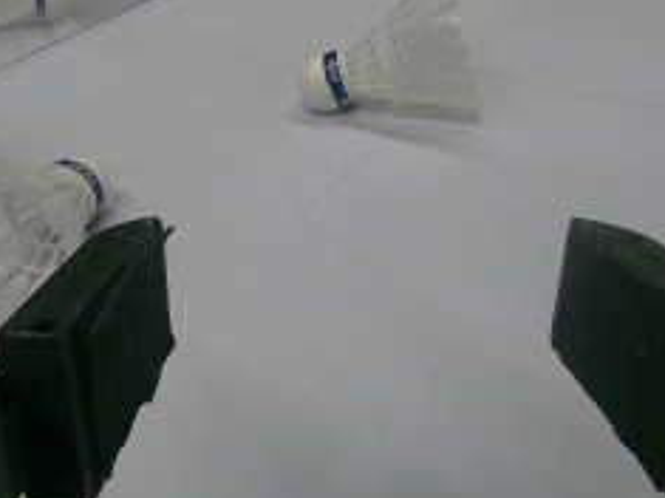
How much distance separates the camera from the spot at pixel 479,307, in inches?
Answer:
7.3in or so.
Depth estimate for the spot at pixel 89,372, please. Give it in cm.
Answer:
About 6.9cm.
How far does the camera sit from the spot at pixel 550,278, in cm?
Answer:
It's roughly 19.2cm from the lens.
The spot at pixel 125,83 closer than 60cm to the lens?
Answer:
Yes.
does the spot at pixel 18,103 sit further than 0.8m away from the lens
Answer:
No.
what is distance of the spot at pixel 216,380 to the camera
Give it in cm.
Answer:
That's 17.5cm.
